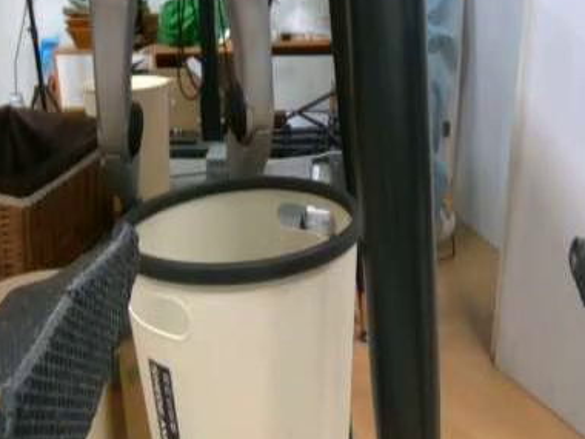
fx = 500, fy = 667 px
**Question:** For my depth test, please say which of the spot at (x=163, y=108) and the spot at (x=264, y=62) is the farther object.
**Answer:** the spot at (x=163, y=108)

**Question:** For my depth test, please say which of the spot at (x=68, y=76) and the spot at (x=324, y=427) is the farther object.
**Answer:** the spot at (x=68, y=76)

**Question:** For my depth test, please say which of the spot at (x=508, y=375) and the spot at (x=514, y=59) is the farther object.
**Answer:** the spot at (x=514, y=59)

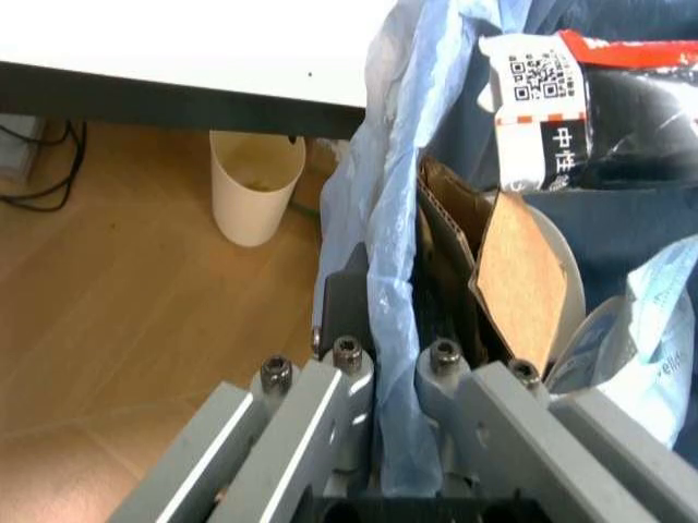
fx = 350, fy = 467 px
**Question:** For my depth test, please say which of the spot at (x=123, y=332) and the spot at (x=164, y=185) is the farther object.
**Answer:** the spot at (x=164, y=185)

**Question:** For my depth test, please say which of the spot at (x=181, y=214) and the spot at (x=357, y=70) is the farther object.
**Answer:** the spot at (x=181, y=214)

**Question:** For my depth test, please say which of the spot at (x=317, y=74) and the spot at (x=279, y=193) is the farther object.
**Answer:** the spot at (x=279, y=193)

